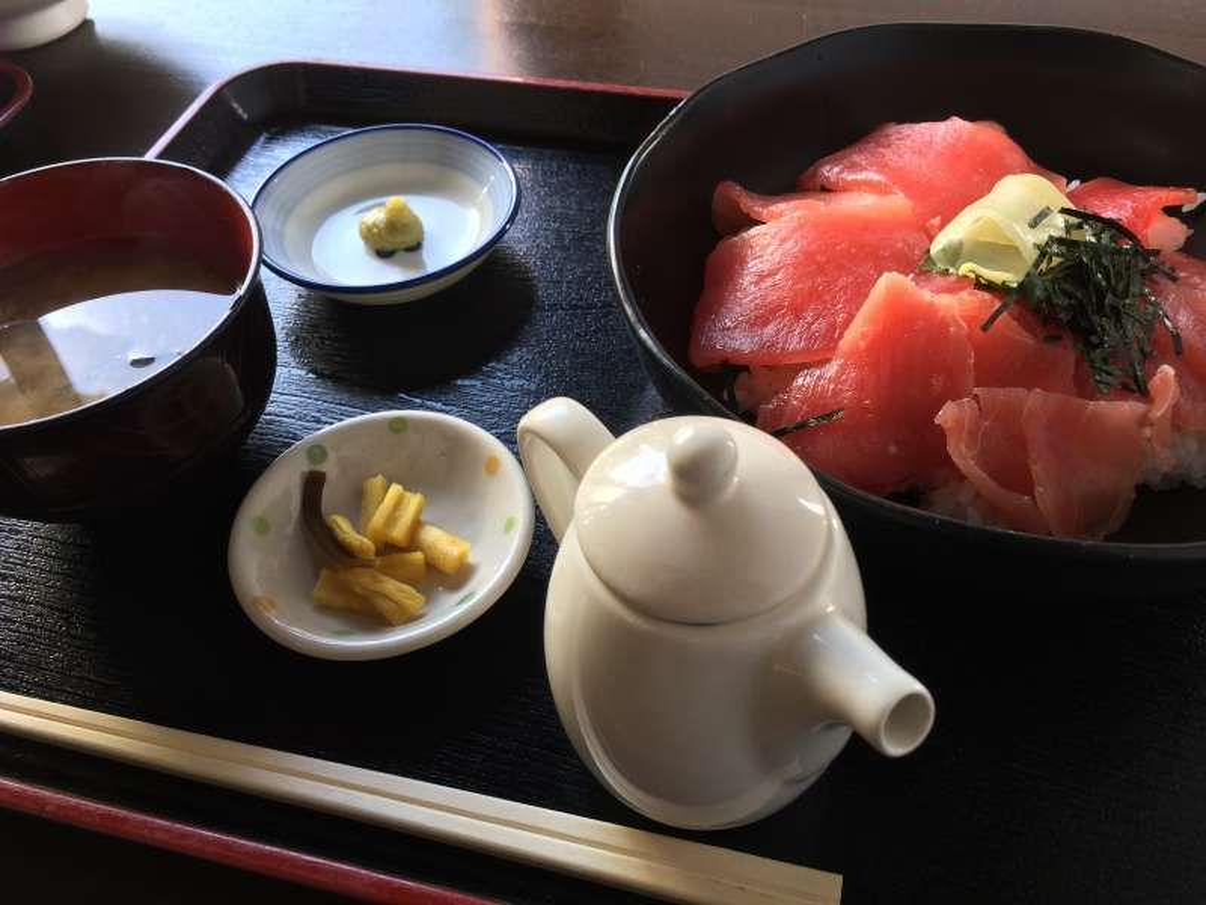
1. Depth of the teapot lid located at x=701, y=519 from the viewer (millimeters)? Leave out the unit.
315
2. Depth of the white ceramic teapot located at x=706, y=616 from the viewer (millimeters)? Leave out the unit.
315
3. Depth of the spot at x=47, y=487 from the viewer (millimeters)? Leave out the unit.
406
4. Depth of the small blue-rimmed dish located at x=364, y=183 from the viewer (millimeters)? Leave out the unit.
563
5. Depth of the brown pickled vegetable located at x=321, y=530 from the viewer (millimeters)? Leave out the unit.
432
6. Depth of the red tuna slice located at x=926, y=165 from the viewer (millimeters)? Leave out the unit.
509
